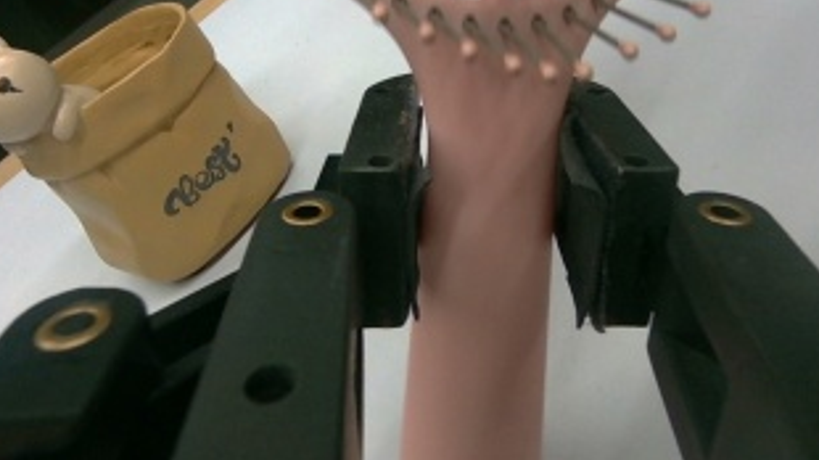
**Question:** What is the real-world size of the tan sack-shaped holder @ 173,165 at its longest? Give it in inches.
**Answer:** Around 3.9 in, longest side.

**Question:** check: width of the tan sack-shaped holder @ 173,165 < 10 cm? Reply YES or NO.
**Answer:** YES.

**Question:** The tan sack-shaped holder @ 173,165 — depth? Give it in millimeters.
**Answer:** Maybe 200 mm.

